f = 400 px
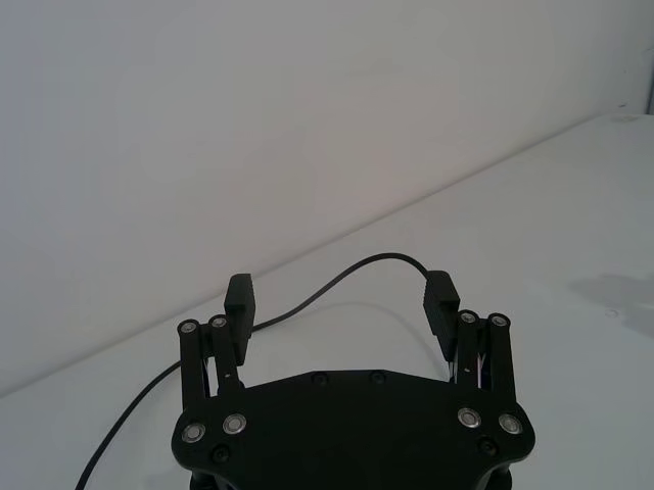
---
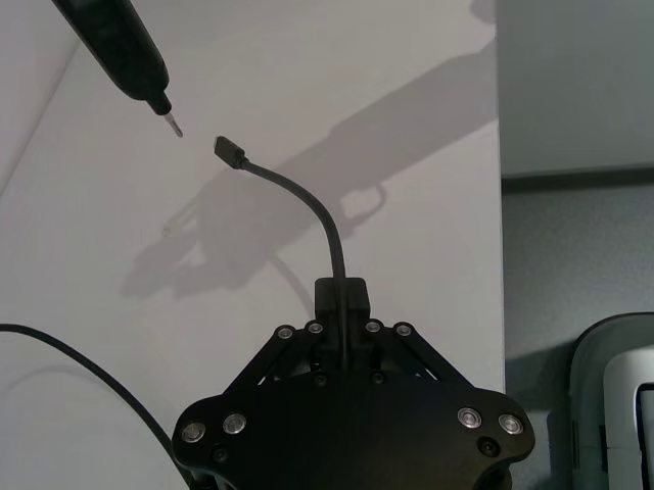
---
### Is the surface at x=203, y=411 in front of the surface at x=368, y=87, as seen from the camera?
Yes.

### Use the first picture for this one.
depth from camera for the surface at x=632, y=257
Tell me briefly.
Close to 36.9 cm.

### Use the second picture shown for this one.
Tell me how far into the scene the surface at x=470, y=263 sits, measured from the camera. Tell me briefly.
Estimated at 23.3 cm.

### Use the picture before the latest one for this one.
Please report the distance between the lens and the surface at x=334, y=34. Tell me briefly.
Around 39.1 cm.

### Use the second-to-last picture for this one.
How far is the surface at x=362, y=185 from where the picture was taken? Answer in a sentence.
That's 48.1 cm.

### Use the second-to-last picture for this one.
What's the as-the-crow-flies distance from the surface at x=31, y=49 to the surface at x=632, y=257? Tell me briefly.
About 52.6 cm, straight-line.

